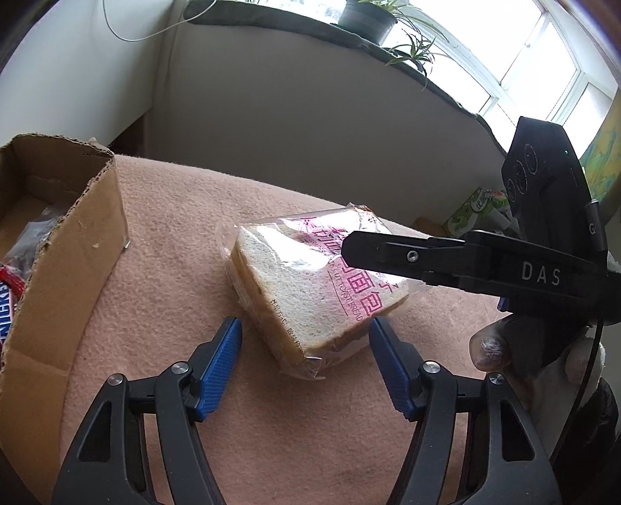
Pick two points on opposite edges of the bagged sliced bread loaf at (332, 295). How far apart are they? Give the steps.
Actual size: about 9.0 cm
Opposite edges: (284, 217), (364, 346)
Size in the image = sqrt((364 - 284)^2 + (346 - 217)^2) = 152 px
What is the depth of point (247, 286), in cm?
12.2
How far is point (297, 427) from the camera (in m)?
0.106
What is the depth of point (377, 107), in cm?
50.7
